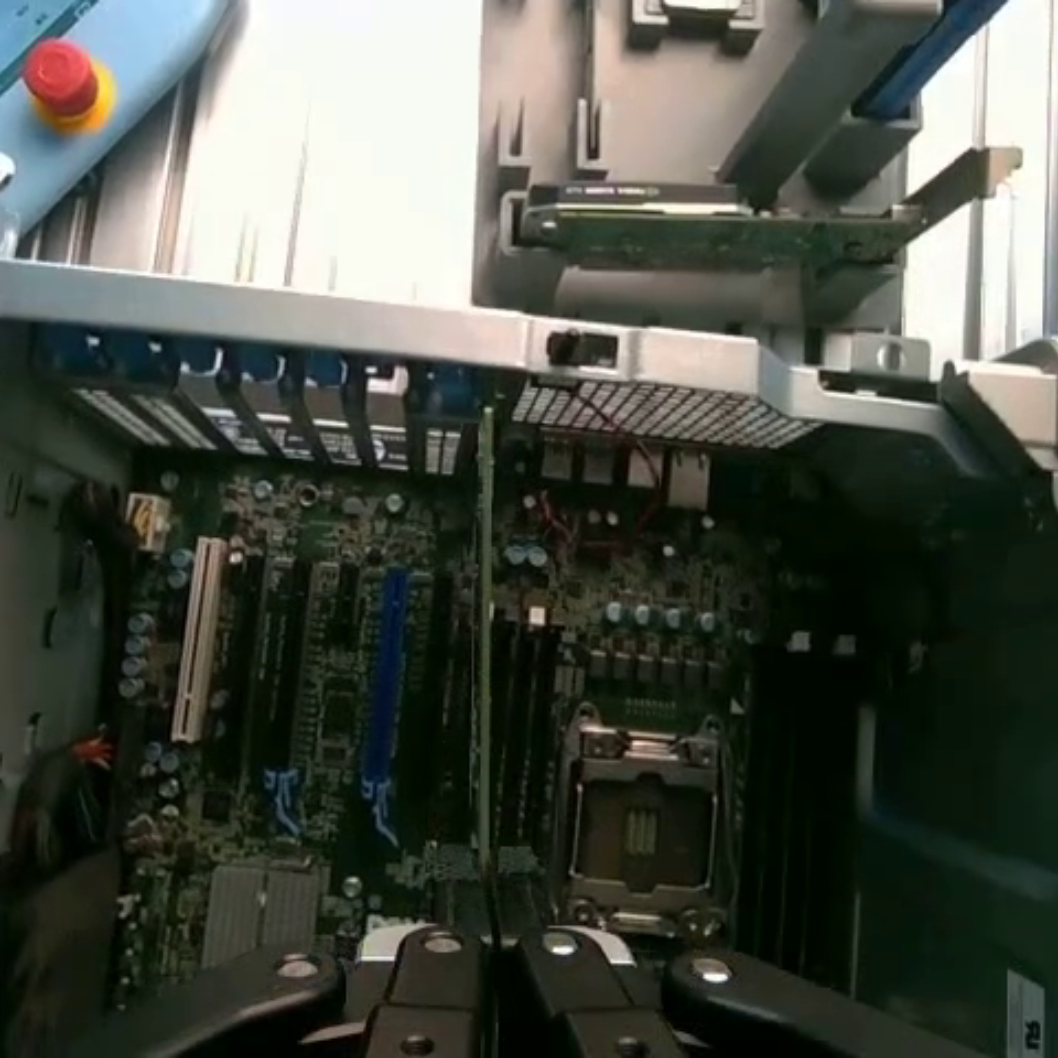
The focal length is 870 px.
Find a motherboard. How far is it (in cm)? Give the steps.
Pixel: (314, 693)
Opposite edges: (119, 732), (743, 715)
Size in pixels = sqrt((743 - 119)^2 + (732 - 715)^2) = 624 px
Real size: about 26.8 cm
Depth = focal length * real size / size in pixels = 870 * 26.8 / 624 = 37.4 cm
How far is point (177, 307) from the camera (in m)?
0.241
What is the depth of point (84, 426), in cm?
33.0
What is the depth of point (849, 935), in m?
0.369
